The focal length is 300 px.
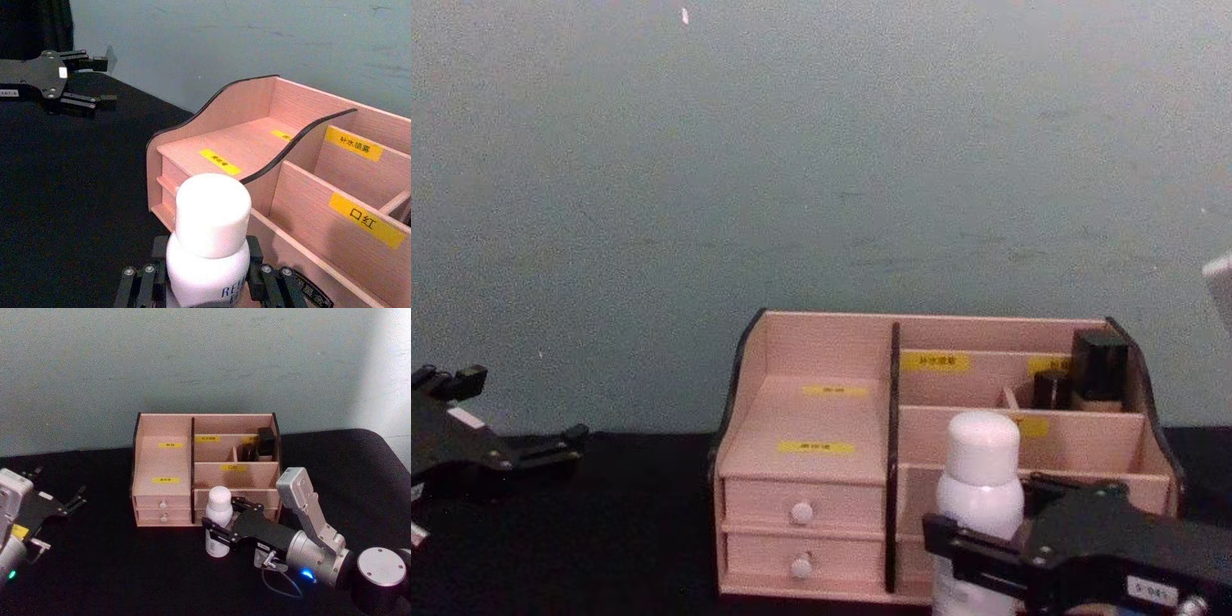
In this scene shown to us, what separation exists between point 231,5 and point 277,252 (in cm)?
40.6

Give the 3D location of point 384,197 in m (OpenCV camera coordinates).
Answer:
(0.150, 0.036, 0.252)

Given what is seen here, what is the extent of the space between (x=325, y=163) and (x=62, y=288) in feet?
0.864

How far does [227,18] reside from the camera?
482mm

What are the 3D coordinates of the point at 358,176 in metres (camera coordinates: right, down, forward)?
(0.135, 0.020, 0.265)

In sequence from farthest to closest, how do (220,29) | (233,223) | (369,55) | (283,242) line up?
1. (220,29)
2. (369,55)
3. (283,242)
4. (233,223)

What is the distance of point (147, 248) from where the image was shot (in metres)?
0.291

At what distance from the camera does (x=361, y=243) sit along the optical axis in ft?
0.698

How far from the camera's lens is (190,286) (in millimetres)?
128

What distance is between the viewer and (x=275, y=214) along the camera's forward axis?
10.75 inches

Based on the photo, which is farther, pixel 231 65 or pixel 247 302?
pixel 231 65

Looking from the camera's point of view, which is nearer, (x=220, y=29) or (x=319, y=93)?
(x=319, y=93)

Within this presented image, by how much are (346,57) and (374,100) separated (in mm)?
64

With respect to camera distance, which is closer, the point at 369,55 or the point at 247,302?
the point at 247,302

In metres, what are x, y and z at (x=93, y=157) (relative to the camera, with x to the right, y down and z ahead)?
(-0.167, 0.005, 0.432)

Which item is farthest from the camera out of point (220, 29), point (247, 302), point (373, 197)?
point (220, 29)

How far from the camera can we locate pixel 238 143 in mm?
322

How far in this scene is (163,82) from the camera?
654 mm

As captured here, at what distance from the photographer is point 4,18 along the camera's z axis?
0.760 m

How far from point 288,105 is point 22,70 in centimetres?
31.0

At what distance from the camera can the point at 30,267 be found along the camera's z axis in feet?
0.849

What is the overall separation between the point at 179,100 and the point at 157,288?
0.533 meters

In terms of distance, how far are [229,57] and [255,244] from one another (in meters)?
0.413
